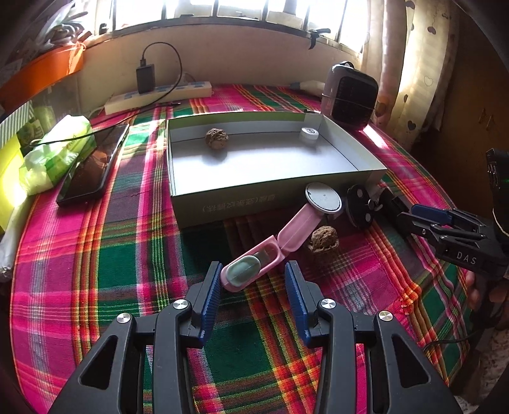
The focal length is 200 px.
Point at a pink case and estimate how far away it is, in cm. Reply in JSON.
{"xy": [254, 269], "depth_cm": 11.3}
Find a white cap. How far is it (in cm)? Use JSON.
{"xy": [308, 134], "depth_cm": 25.1}
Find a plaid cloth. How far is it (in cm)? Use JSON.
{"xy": [127, 254], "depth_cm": 12.8}
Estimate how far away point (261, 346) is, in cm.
10.3
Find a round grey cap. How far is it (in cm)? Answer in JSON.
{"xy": [323, 199], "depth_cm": 14.9}
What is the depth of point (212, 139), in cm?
20.9
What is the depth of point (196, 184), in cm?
18.2
